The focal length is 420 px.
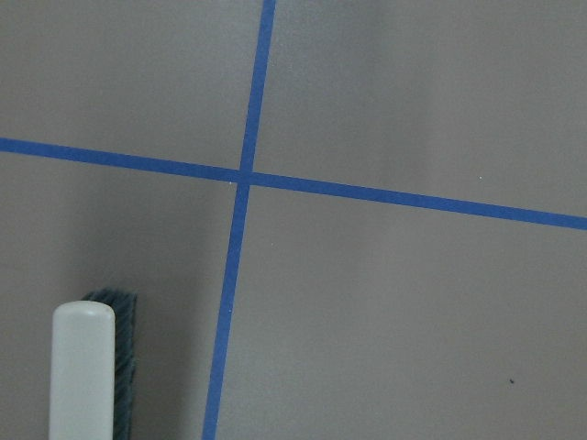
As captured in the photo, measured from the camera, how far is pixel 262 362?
32.7 centimetres

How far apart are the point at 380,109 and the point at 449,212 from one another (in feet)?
0.326

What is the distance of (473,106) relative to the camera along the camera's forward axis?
344 millimetres

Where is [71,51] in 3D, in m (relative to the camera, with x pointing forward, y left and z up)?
(0.323, 0.171, 0.128)

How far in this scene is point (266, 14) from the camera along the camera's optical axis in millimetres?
334

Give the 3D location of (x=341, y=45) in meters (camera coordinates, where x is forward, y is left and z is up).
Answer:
(0.338, -0.037, 0.138)

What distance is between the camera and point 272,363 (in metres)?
0.327

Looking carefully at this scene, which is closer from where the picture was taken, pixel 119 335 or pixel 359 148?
pixel 119 335

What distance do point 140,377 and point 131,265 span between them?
0.278 feet

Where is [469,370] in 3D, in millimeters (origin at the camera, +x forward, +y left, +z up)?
(338, -139, -122)

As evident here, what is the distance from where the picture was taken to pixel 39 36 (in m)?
0.322

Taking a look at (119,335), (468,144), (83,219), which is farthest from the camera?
(468,144)

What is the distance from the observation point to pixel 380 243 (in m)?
0.336

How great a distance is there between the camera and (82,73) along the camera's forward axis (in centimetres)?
32.3

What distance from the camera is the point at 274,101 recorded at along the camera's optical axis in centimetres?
33.3

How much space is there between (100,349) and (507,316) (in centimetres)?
30.3

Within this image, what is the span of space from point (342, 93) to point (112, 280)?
0.229 metres

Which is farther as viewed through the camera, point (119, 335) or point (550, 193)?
point (550, 193)

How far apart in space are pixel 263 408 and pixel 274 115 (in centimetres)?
22.8

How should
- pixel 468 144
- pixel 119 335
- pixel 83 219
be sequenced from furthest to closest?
pixel 468 144
pixel 83 219
pixel 119 335

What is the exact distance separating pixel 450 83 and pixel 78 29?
0.967ft

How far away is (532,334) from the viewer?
0.343 m

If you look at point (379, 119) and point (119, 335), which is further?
point (379, 119)
